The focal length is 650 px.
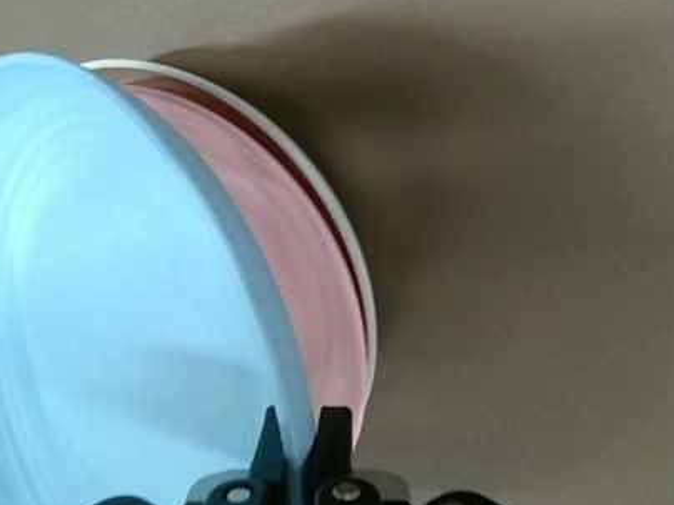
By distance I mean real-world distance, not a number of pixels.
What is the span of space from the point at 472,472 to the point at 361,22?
0.18 meters

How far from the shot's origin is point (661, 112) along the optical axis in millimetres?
188

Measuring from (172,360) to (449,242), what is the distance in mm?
103

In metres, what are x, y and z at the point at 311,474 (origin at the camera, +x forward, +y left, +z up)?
(0.133, 0.005, -0.044)

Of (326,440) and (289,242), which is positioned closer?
(326,440)

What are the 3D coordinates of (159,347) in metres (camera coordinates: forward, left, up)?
(0.214, 0.058, -0.031)

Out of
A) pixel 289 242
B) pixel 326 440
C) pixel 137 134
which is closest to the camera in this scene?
pixel 326 440

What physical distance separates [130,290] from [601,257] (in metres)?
0.15

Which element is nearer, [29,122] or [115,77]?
[29,122]

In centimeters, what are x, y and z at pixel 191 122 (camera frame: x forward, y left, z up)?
(20.9, 4.8, 4.3)

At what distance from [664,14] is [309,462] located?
0.508ft

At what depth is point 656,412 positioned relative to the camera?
224mm

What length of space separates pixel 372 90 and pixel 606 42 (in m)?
0.08

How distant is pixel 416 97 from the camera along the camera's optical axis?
217 mm

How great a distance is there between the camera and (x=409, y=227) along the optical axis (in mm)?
236

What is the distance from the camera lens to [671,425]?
224mm

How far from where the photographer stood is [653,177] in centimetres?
19.6

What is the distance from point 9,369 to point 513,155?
0.20 m

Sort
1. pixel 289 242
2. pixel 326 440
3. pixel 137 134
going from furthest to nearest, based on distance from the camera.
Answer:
pixel 289 242 → pixel 137 134 → pixel 326 440

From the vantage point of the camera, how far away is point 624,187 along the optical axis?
200 millimetres

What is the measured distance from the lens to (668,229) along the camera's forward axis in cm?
20.0

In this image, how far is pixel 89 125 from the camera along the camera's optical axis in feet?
0.64
